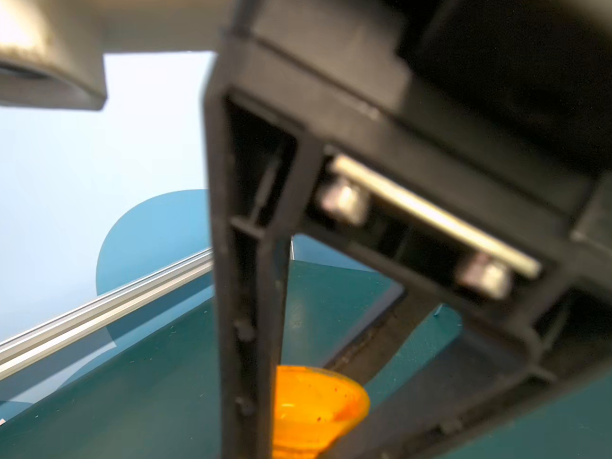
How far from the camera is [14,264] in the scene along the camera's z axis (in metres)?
0.372

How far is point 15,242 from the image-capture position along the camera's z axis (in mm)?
373

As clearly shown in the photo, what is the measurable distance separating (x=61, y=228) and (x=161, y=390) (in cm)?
22.9

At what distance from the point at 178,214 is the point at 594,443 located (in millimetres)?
578

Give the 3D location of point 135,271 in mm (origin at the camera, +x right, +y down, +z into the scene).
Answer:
(-257, 62, 483)

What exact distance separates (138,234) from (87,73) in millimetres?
466

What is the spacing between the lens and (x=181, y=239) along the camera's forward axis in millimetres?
543

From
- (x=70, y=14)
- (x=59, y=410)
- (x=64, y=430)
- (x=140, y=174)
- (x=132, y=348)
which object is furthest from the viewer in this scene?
(x=140, y=174)

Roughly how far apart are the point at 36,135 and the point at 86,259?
14.6 cm

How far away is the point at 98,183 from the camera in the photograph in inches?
17.32

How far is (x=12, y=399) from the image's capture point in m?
0.358

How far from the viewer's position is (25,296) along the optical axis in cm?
38.0

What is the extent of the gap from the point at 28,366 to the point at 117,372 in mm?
91

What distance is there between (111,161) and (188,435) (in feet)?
1.143

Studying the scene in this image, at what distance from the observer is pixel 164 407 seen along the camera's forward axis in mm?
336

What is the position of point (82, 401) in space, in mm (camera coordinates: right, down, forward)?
(-263, 189, 357)

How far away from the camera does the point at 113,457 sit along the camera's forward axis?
28.4 cm

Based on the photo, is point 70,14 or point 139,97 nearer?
point 70,14

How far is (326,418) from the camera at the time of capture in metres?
0.066

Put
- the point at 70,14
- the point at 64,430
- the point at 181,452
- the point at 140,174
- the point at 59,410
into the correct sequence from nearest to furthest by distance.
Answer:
the point at 70,14 < the point at 181,452 < the point at 64,430 < the point at 59,410 < the point at 140,174

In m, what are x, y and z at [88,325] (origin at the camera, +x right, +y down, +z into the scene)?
(-0.274, 0.115, 0.395)

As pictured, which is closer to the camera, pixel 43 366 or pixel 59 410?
pixel 59 410
